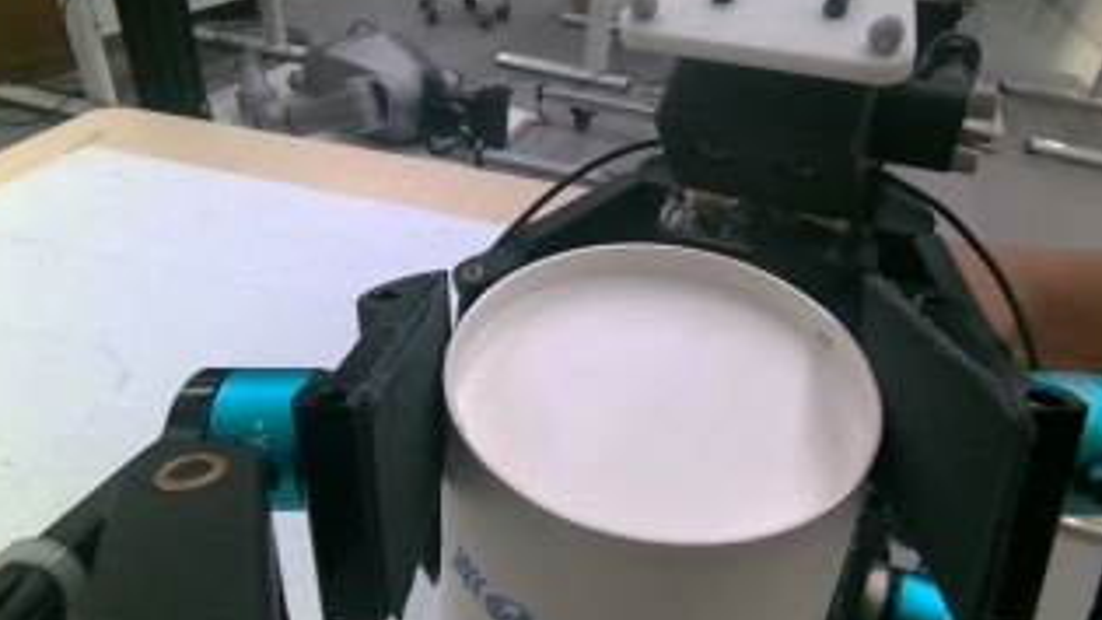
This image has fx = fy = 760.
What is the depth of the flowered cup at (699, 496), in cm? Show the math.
Actual size ≈ 4.7 cm
Endpoints: (445, 488), (861, 502)
Apparent size = √((861 − 445)² + (502 − 488)²) = 416 px
Depth = focal length × actual size / apparent size = 760 × 4.7 / 416 = 8.6 cm
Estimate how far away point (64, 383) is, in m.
0.347
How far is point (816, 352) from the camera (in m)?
0.098
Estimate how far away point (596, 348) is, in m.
0.098
